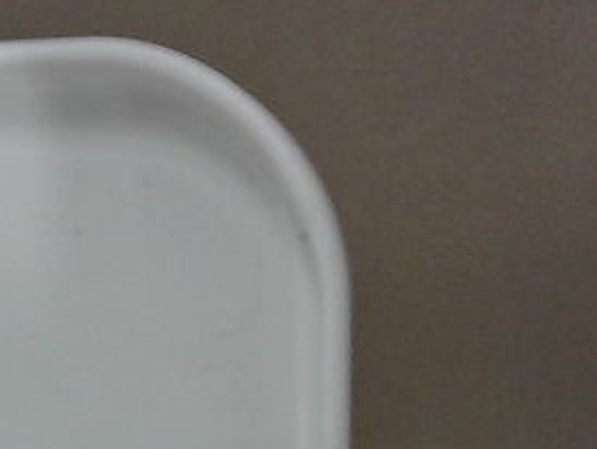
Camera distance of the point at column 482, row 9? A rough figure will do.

Its depth is about 18 centimetres.

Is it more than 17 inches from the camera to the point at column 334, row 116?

No.

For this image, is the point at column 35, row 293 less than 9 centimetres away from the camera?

No.

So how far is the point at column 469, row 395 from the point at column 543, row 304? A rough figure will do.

~2 centimetres

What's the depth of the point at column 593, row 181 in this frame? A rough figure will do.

It's 18 centimetres away.

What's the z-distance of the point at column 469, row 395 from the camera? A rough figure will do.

I'd estimate 19 centimetres.

